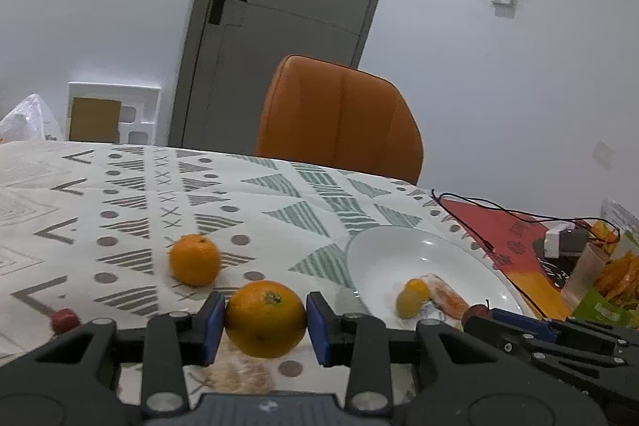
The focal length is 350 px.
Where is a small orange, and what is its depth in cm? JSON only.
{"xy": [194, 256], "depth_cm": 26.5}
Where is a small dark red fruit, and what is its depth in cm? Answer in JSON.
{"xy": [64, 319], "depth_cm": 19.0}
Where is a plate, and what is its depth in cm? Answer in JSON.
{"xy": [384, 256], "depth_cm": 34.7}
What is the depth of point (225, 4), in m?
1.388
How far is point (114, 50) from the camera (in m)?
1.368
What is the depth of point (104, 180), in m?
0.374
